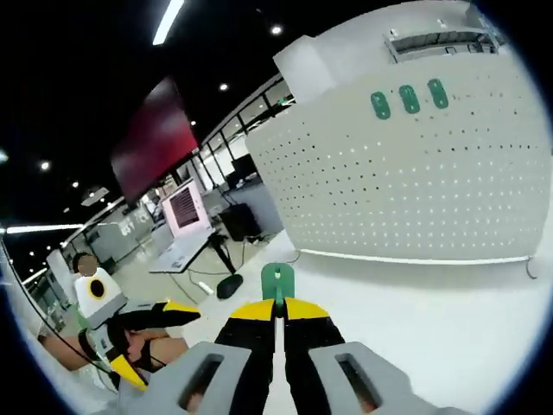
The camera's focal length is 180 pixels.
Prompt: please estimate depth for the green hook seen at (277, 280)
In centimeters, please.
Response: Its depth is about 13.0cm.

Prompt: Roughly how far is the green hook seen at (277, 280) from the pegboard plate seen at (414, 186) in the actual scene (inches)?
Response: Somewhere around 10.8in.

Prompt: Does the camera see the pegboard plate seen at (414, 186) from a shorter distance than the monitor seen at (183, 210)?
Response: yes

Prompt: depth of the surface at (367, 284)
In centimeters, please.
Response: 33.1cm from the camera.

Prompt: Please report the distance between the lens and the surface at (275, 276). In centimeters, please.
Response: About 13.0cm.

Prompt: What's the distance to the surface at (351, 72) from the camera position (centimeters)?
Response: Depth: 184.3cm.

